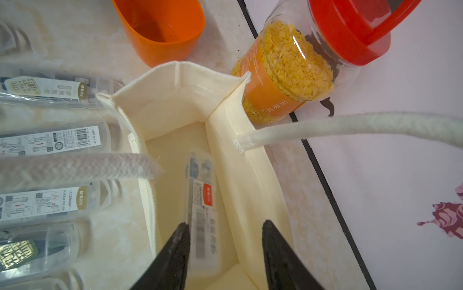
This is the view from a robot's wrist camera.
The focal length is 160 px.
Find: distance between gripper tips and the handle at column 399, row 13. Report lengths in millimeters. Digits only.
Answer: 214
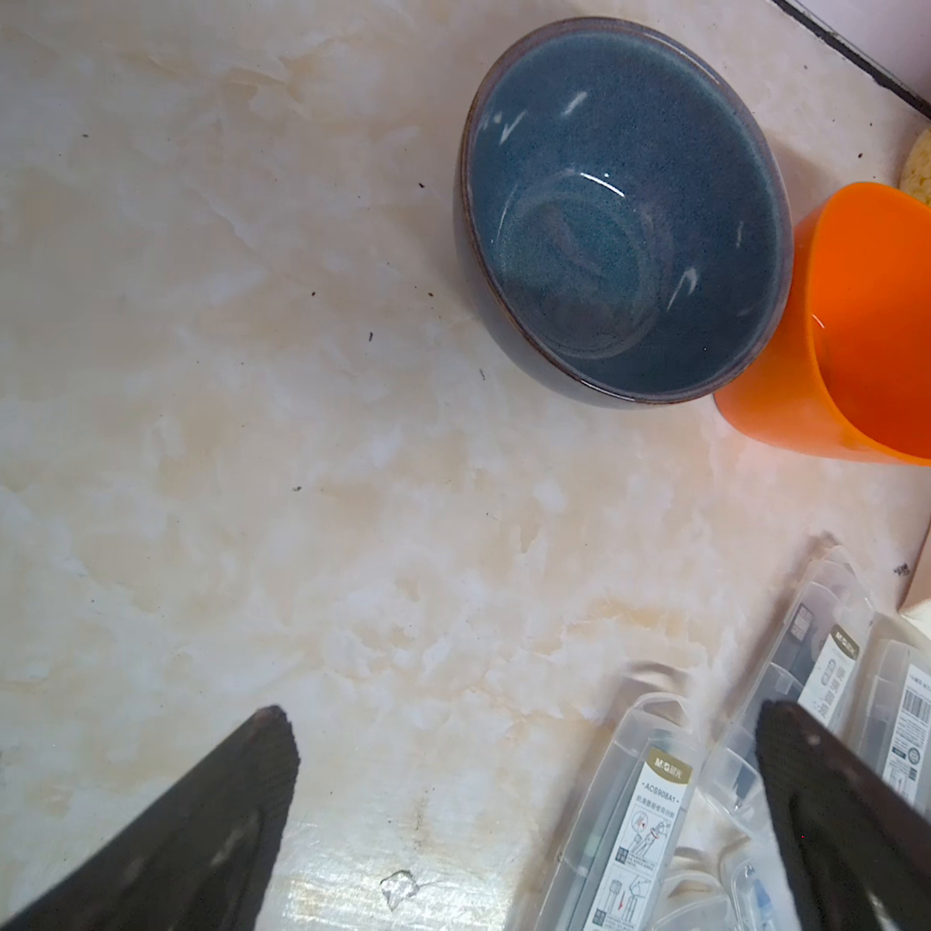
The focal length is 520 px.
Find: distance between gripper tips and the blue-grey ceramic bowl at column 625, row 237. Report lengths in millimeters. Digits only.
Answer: 220
